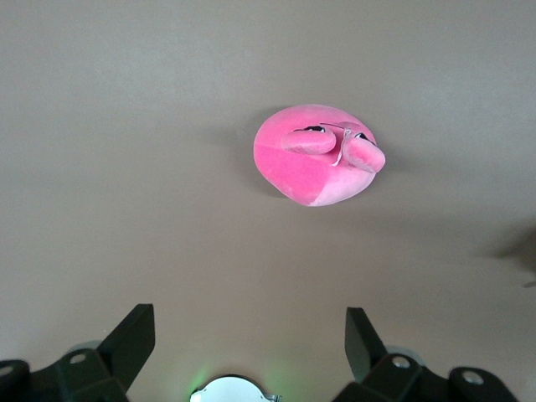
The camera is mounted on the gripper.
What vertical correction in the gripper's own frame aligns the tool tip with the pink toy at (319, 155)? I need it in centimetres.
10.1 centimetres up
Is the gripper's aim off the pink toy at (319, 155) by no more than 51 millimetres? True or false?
false
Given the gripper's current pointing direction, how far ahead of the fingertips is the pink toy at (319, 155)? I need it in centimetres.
23.6 centimetres
